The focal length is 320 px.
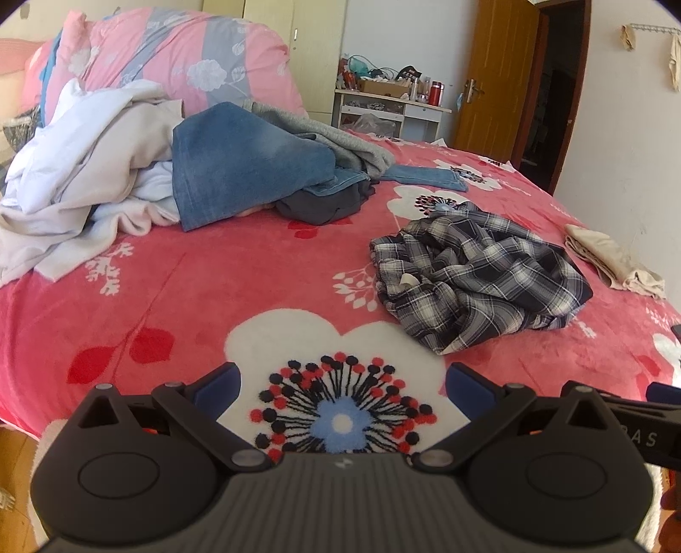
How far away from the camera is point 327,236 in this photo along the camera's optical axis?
0.471 m

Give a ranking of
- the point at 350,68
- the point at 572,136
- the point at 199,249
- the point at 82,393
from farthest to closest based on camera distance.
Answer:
the point at 350,68
the point at 572,136
the point at 199,249
the point at 82,393

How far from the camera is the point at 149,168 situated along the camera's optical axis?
41.5 centimetres

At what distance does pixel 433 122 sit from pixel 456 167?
1.412 m

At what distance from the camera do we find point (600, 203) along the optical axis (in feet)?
4.399

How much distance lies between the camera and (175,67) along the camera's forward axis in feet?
2.206

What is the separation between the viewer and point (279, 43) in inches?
33.71

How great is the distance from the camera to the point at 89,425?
62mm

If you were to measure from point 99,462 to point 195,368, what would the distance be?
0.208m

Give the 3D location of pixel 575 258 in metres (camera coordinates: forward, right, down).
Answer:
(0.552, 0.506, -0.045)

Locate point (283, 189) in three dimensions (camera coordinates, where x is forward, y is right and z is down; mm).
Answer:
(479, -88, -135)

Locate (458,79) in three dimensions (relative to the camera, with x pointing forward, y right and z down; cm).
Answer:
(212.3, 95.7, -162.8)

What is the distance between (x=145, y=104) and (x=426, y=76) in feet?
7.792

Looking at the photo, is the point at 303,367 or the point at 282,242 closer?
the point at 303,367

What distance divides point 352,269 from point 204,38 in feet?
2.912

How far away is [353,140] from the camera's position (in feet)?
1.940

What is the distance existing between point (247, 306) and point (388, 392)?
0.537ft

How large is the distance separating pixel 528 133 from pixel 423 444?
2905mm

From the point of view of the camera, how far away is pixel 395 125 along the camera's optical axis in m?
2.096

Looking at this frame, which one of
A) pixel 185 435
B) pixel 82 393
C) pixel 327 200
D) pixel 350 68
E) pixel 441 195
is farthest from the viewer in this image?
pixel 350 68

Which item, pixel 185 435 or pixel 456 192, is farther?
pixel 456 192

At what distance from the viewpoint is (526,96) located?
2078 millimetres

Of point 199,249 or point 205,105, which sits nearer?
point 199,249
